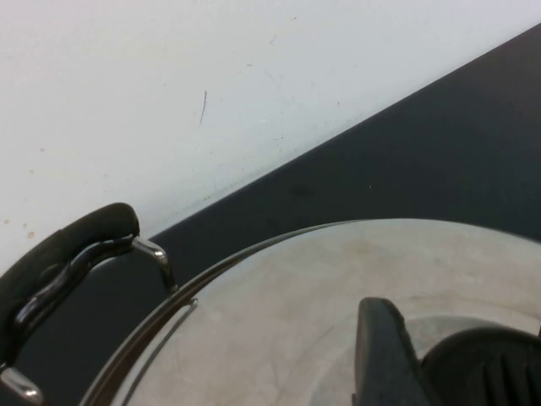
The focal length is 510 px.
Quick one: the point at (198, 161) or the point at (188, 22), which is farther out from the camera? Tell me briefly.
It's the point at (198, 161).

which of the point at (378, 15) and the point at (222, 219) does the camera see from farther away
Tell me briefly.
Farther: the point at (378, 15)

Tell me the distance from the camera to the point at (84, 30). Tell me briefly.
About 355 mm.

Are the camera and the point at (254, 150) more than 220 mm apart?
Yes

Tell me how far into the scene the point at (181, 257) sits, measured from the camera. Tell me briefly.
423 mm or so.

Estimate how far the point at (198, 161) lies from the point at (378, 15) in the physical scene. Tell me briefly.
Somewhere around 246 mm.

